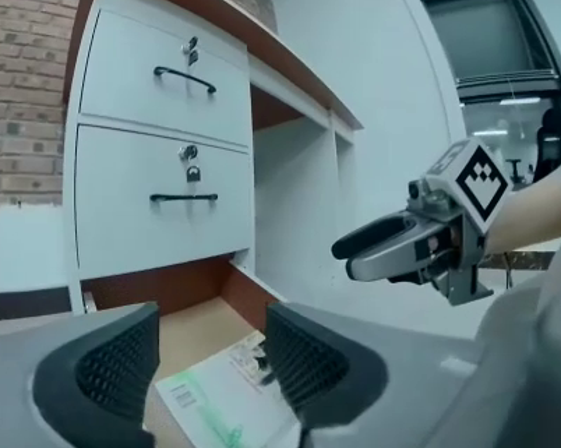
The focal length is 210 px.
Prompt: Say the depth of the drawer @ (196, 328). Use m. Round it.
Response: 0.35 meters

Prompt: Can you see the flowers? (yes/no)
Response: no

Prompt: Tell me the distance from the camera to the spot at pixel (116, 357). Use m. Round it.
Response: 0.05 meters

